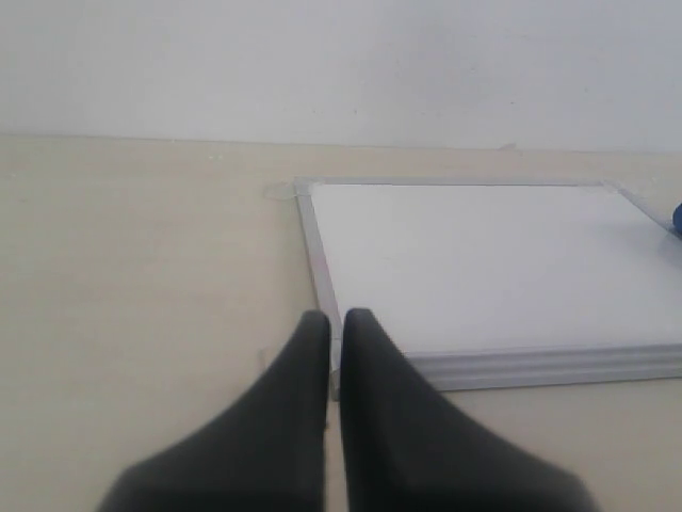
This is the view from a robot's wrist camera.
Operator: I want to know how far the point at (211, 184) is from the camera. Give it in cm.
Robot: The depth is 57.2cm.
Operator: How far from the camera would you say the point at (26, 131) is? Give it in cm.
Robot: Roughly 64.3cm.
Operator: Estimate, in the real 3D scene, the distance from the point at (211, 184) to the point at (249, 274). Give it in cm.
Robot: The distance is about 17.5cm.
